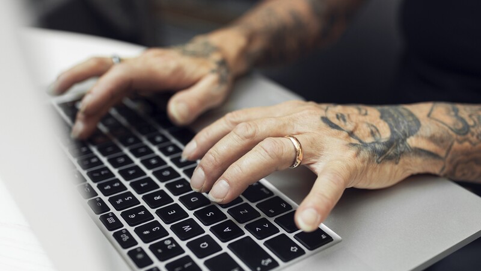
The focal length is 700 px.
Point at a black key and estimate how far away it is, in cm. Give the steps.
Position in the image: (284, 247)
Edges: (266, 241), (302, 255)
Apparent span = sqrt((302 - 266)**2 + (255 - 241)**2) = 39 px
Physical span ~ 2.4 cm
Depth = focal length * physical span / apparent span = 700 * 2.4 / 39 = 43.1 cm
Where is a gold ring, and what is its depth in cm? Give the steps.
Position in the image: (297, 151)
Edges: (293, 135), (297, 166)
Apparent span = sqrt((297 - 293)**2 + (166 - 135)**2) = 31 px
Physical span ~ 2.1 cm
Depth = focal length * physical span / apparent span = 700 * 2.1 / 31 = 47.4 cm
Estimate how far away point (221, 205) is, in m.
0.462
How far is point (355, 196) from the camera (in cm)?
47.9
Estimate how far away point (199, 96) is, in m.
0.578
